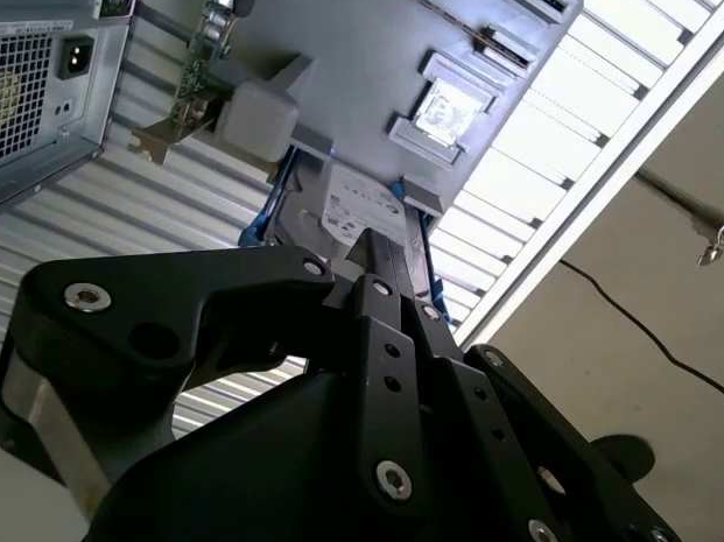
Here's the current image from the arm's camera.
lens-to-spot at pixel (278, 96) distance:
0.201 m.
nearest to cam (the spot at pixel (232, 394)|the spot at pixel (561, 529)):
The spot at pixel (561, 529).
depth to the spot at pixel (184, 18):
0.309 m.
